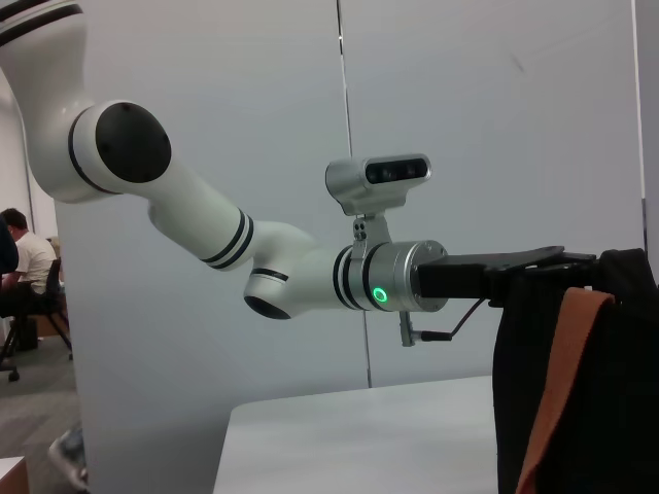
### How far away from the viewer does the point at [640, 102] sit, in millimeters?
I'd estimate 883 millimeters.

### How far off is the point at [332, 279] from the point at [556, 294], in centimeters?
Looks like 21 centimeters.

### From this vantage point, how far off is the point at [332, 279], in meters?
I'd say 0.52 meters.

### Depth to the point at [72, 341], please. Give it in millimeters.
About 836 millimeters.

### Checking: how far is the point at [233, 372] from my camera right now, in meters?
It's 0.86 meters away.

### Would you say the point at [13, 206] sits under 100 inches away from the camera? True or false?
false

